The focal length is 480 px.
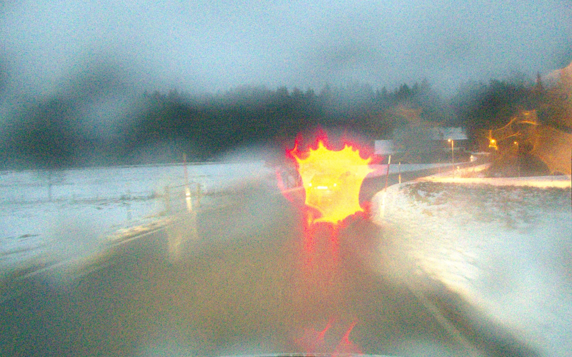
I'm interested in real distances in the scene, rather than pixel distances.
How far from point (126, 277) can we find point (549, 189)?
90.9 feet

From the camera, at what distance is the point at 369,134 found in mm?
17898

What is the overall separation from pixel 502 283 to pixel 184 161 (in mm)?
13562

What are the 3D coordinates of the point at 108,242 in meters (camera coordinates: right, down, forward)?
(-4.08, 1.43, 10.77)

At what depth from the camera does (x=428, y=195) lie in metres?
28.6

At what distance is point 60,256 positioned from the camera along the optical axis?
352 inches

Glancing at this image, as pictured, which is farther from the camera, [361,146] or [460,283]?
[361,146]

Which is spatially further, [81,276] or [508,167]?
[508,167]

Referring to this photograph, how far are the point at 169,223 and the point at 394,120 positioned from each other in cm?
863

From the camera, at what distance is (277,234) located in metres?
12.5

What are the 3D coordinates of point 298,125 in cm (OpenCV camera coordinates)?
(110, -663, 6705)

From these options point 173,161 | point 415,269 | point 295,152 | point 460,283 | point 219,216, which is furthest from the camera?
point 295,152

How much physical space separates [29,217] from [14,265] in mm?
27179

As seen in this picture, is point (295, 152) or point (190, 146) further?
point (295, 152)

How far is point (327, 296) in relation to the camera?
6268 millimetres

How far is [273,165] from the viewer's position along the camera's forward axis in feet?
223

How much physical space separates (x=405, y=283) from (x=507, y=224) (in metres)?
7.47

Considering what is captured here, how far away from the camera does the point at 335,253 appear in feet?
31.2

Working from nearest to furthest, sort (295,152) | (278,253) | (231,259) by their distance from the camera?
1. (231,259)
2. (278,253)
3. (295,152)

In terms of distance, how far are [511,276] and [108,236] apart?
8879 mm

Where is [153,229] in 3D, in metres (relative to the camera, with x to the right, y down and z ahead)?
(-3.78, 1.43, 13.28)

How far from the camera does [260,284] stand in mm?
6908

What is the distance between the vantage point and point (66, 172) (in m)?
73.8
